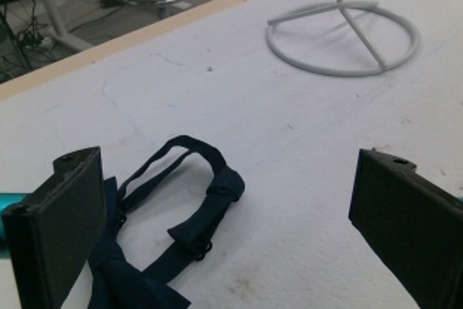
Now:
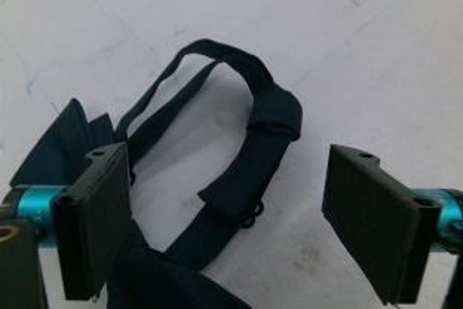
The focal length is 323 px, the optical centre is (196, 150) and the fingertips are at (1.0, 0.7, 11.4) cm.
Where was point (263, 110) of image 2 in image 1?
[216, 180]
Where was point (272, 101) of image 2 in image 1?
[223, 175]
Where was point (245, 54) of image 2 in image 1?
[210, 146]
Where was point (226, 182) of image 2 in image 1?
[187, 224]
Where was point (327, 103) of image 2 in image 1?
[265, 185]
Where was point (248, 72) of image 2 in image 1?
[211, 158]
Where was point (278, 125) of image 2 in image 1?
[224, 189]
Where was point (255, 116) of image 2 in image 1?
[211, 184]
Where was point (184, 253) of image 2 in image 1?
[153, 274]
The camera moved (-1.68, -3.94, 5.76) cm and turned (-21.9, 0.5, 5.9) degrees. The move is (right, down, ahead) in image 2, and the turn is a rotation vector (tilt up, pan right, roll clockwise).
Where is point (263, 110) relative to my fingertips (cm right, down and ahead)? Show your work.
In image 1: (216, 180)
Lens distortion: small
Without the rotation = (216, 180) rotated by (21.9, -0.5, -5.9) degrees = (210, 52)
Parallax in y = 52 - 110 = -58 px
Pixels from centre = 52 - 150 = -98 px
Depth = (focal length × move down - pixels from centre × move ahead) / parallax = (323 × (-3.94) - (-98) × 5.76) / (-58) = (-1272.62 - (-564.48)) / (-58) = -708.14 / (-58) = 12.2 cm
Right of the camera = (x - centre x) × depth / focal length = (263 - 196) × 12.2 / 323 = 2.5 cm
Down from the camera = (y - centre y) × depth / focal length = (110 - 150) × 12.2 / 323 = -1.5 cm
Offset = (right, down, depth) - fingertips = (2.5, -1.5, 12.2) - (1.0, 0.7, 11.4) = (1.5, -2.2, 0.8) cm
Between the fingers? no
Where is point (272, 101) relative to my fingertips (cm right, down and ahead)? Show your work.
In image 1: (223, 175)
Lens distortion: small
Without the rotation = (223, 175) rotated by (21.9, -0.5, -5.9) degrees = (217, 46)
Parallax in x = 217 - 272 = -55 px
Pixels from centre = 217 - 196 = 21 px
Depth = (focal length × move right - pixels from centre × move ahead) / parallax = (323 × (-1.68) - 21 × 5.76) / (-55) = (-542.64 - 120.96) / (-55) = -663.6 / (-55) = 12.1 cm
Right of the camera = (x - centre x) × depth / focal length = (272 - 196) × 12.1 / 323 = 2.8 cm
Down from the camera = (y - centre y) × depth / focal length = (101 - 150) × 12.1 / 323 = -1.8 cm
Offset = (right, down, depth) - fingertips = (2.8, -1.8, 12.1) - (1.0, 0.7, 11.4) = (1.8, -2.5, 0.7) cm
Between the fingers? no
